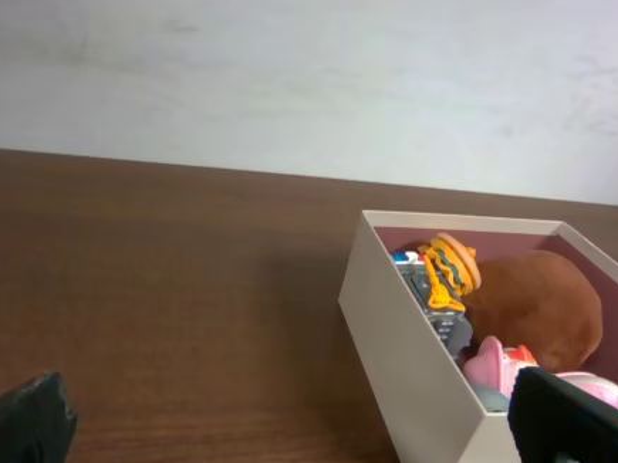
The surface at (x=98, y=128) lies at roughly 22 inches from the camera.
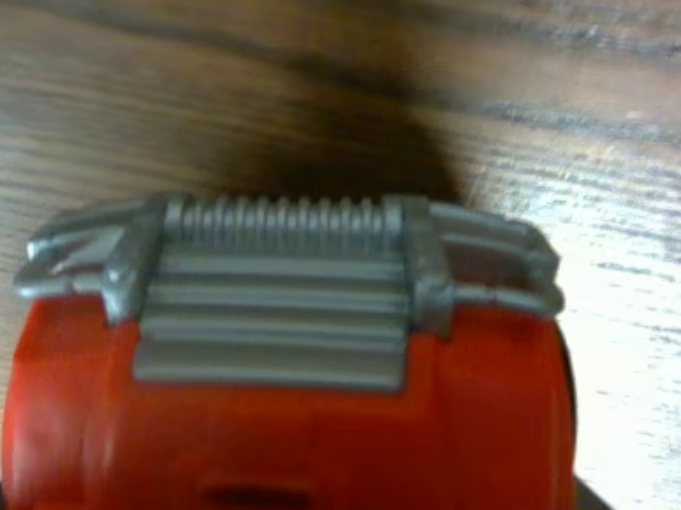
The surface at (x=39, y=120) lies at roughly 3 inches from the camera.
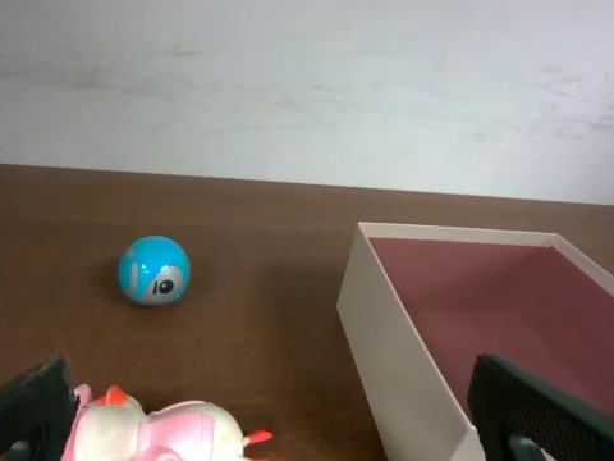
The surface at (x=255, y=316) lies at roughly 14 inches from the camera.
